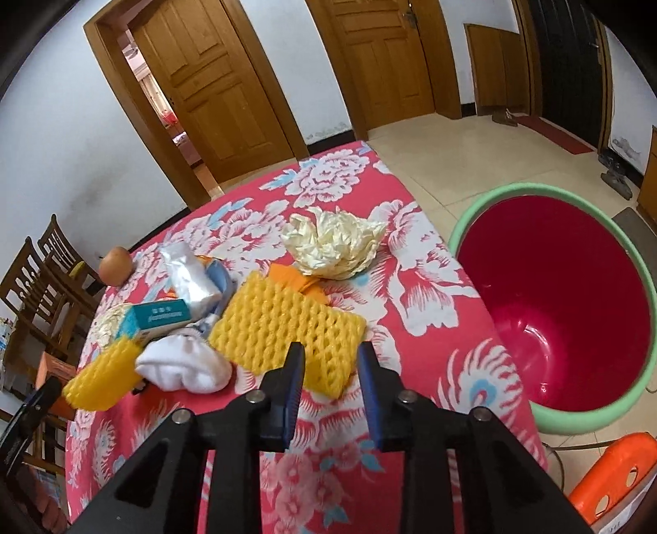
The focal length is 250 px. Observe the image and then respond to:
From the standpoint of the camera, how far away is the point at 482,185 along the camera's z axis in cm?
99.4

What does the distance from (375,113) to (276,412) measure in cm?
215.5

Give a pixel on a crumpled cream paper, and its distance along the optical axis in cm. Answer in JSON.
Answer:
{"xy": [333, 245], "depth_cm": 16.2}

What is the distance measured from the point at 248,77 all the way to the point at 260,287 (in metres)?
1.88

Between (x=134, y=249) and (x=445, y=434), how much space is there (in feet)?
7.91

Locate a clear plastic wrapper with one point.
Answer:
(189, 275)

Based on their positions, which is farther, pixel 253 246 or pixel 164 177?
pixel 164 177

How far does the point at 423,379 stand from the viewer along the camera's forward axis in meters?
0.12

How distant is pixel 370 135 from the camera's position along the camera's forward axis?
166.3cm

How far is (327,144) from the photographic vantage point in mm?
1592

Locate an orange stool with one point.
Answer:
(612, 489)

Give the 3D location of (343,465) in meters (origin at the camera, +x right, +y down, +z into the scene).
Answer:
(0.008, 0.095, 0.109)

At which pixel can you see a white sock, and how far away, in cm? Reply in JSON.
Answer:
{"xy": [185, 368], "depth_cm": 13.2}

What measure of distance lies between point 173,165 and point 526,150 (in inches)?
93.81

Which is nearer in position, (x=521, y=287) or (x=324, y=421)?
(x=324, y=421)

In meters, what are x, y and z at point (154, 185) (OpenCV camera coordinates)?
(-1.274, -0.731, 1.407)

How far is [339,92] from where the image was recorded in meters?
1.31

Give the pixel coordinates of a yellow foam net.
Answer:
(283, 329)

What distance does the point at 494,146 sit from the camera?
1176 mm

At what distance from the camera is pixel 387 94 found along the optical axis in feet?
5.08

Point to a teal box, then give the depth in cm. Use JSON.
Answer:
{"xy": [158, 318], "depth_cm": 14.3}

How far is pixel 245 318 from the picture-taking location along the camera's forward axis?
0.457 ft

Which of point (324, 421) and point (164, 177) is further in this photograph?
point (164, 177)
